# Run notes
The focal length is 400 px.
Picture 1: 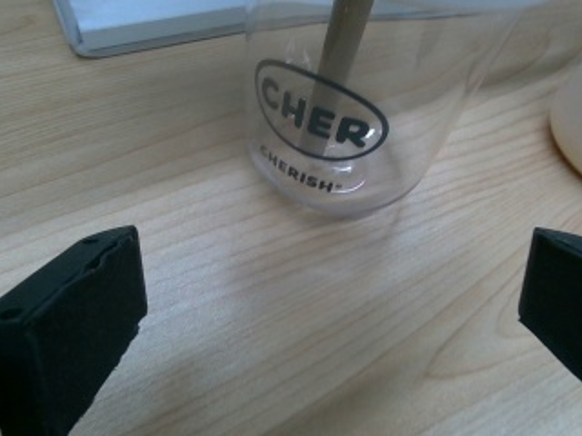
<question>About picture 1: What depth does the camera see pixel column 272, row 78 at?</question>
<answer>The range from the camera to pixel column 272, row 78 is 10.8 centimeters.</answer>
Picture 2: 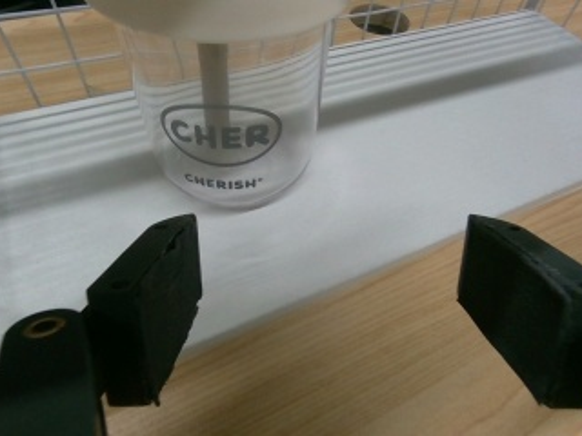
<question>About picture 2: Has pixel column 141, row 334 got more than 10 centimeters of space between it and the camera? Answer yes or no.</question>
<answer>no</answer>
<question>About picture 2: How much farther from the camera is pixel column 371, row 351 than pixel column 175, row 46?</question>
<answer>Along the optical axis, pixel column 371, row 351 lies beyond pixel column 175, row 46 by 5.1 centimeters.</answer>
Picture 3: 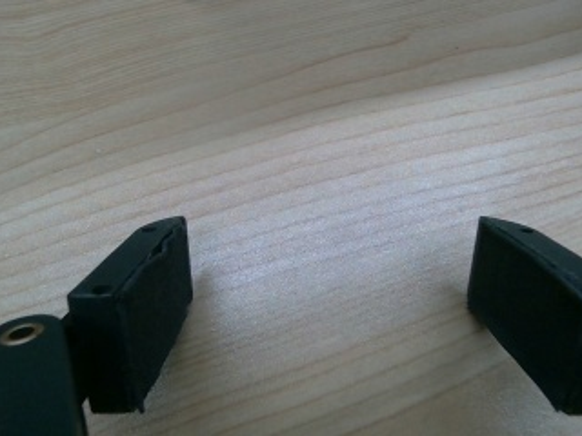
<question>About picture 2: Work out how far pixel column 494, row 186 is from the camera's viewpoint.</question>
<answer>From where the picture was taken, pixel column 494, row 186 is about 19.7 centimeters away.</answer>
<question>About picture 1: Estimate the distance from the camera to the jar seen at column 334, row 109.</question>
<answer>Seen from the camera, the jar seen at column 334, row 109 lies at a depth of 10.5 centimeters.</answer>
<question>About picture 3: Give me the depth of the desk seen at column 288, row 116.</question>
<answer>Relative to the camera, the desk seen at column 288, row 116 sits at a depth of 13.4 centimeters.</answer>
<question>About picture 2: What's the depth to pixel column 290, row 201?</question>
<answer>Pixel column 290, row 201 sits 18.0 centimeters from the camera.</answer>
